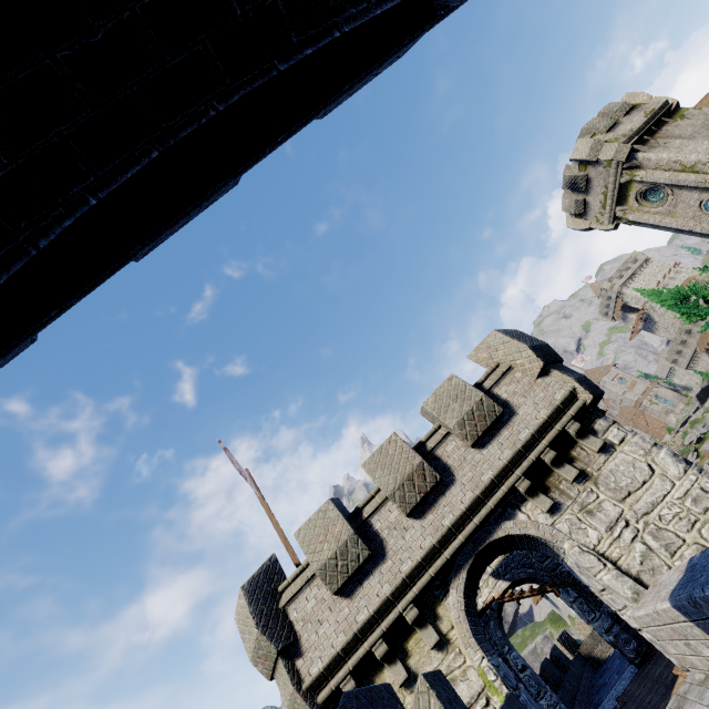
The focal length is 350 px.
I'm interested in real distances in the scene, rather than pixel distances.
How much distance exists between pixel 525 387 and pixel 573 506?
317cm

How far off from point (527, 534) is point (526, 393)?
141 inches

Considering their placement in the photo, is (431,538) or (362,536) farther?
(362,536)

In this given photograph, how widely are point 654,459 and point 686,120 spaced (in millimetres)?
30418

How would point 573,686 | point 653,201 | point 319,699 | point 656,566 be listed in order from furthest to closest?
point 653,201 > point 573,686 > point 319,699 > point 656,566

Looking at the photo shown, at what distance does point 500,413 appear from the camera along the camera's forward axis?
31.6ft

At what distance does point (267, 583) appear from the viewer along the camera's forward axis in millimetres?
9547

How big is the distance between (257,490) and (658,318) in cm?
8769

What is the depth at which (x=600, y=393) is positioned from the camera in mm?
9516

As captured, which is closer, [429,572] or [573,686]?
[429,572]

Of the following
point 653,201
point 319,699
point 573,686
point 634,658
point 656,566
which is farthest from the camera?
point 653,201

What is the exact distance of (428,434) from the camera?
1037 centimetres

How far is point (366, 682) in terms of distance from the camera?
7957 mm

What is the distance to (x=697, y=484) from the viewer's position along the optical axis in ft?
25.4

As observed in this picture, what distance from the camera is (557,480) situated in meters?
8.82

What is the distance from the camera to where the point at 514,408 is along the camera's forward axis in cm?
982

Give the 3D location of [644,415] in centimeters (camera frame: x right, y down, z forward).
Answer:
(6527, 1385, 7988)

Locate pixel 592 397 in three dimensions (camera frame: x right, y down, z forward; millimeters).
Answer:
(6153, 1104, 9180)

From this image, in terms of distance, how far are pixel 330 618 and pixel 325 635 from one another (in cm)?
34

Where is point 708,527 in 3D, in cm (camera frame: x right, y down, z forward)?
(727, 356, 728)

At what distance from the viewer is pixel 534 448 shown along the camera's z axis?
914 centimetres

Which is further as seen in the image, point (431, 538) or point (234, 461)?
point (234, 461)

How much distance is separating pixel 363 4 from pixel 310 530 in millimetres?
10196
